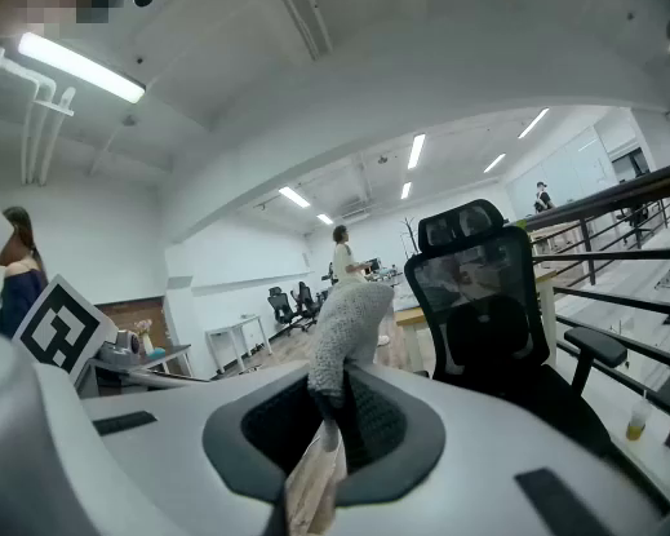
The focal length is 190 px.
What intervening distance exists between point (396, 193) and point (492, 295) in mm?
5332

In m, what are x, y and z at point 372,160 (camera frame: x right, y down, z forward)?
(0.799, -2.267, 3.772)

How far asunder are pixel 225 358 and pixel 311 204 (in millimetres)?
3838

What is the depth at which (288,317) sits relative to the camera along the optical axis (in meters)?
4.328

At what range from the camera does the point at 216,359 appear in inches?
102.07

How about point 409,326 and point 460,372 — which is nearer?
point 460,372

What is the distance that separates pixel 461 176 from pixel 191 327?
717.3 cm

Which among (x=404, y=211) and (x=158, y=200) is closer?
(x=158, y=200)

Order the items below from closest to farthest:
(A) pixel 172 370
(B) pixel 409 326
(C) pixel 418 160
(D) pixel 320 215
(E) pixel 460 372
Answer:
(E) pixel 460 372, (B) pixel 409 326, (A) pixel 172 370, (C) pixel 418 160, (D) pixel 320 215

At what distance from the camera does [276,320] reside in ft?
14.276

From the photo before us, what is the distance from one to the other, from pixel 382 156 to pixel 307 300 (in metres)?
3.291

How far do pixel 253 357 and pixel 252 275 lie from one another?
1672 mm

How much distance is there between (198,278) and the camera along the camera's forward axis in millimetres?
2730

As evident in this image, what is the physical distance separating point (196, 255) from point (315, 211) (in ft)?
10.522

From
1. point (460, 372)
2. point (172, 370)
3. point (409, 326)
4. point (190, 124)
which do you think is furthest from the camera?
point (172, 370)

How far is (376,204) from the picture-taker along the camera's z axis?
5406 millimetres

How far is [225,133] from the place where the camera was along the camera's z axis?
1.872 meters

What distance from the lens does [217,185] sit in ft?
6.324

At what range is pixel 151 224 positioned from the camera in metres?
2.072

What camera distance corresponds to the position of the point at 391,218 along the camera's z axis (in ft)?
17.804

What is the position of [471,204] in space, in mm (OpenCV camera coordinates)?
(568, -259, 692)

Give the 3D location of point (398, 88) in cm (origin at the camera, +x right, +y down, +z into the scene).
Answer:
(61.2, -170.8, 141.1)

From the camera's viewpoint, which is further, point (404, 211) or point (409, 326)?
point (404, 211)
